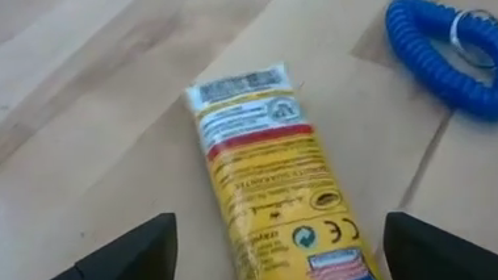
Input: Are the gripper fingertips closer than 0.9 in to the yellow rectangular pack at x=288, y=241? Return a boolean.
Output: true
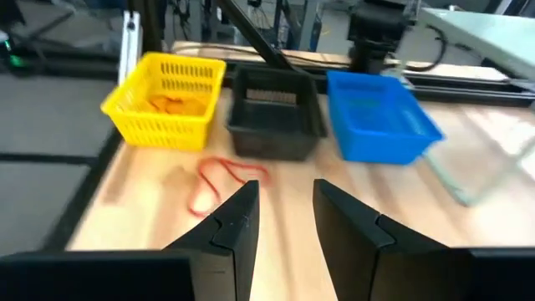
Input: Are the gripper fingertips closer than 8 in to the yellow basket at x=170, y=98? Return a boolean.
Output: false
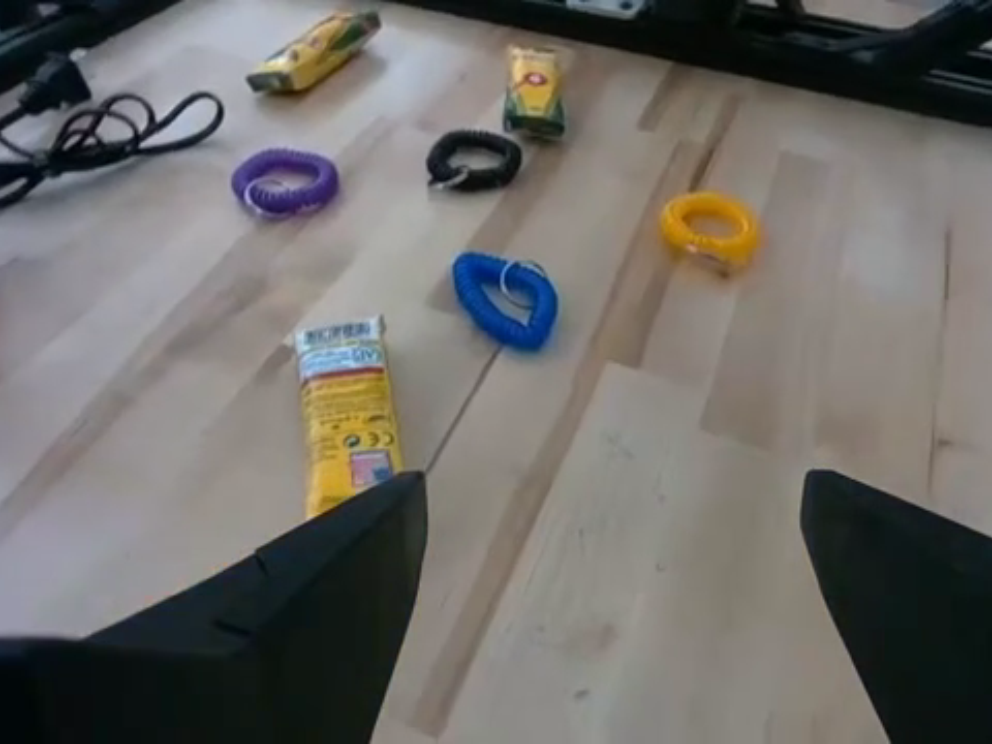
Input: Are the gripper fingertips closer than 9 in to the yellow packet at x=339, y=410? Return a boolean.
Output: true
